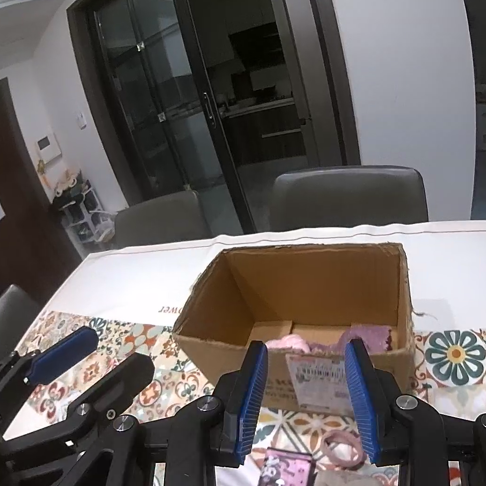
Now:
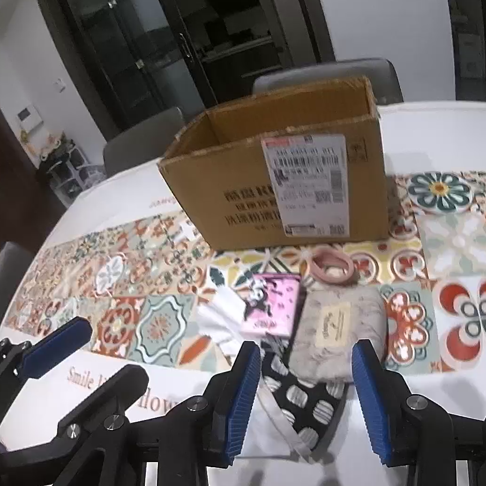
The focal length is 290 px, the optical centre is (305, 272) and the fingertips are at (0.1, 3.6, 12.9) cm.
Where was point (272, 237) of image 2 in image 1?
[287, 405]
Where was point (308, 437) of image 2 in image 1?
out of view
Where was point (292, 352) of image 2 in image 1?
out of view
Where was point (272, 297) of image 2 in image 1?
[284, 476]
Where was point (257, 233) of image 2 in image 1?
[272, 401]
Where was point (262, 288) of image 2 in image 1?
[275, 466]
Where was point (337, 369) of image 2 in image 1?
out of view
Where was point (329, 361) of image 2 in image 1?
out of view
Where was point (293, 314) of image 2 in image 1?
out of view
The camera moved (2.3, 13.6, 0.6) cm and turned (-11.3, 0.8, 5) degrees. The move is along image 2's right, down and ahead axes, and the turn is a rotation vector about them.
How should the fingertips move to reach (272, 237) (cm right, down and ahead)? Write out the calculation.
Same point in image 1: (287, 405)
Lens distortion: too large to triangulate
Depth by eye ≈ 33.5 cm
Right of the camera = (x - centre x) · depth / focal length = (272 - 305) · 33.5 / 290 = -3.8 cm
Down from the camera = (y - centre y) · depth / focal length = (237 - 272) · 33.5 / 290 = -4.0 cm
Offset = (right, down, depth) - fingertips = (-3.8, -4.0, 33.5) - (0.1, 3.6, 12.9) = (-3.9, -7.6, 20.6) cm
Between the fingers? no
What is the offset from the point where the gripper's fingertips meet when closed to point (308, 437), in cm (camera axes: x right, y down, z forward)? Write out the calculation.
Same point in image 1: out of view, so can't triangulate
Depth by eye ≈ 18.1 cm
Right of the camera ≈ 0.2 cm
Down from the camera ≈ 11.7 cm
Offset = (right, down, depth) - fingertips = (0.2, 11.7, 18.1) - (0.1, 3.6, 12.9) = (0.1, 8.1, 5.2) cm
Between the fingers? no
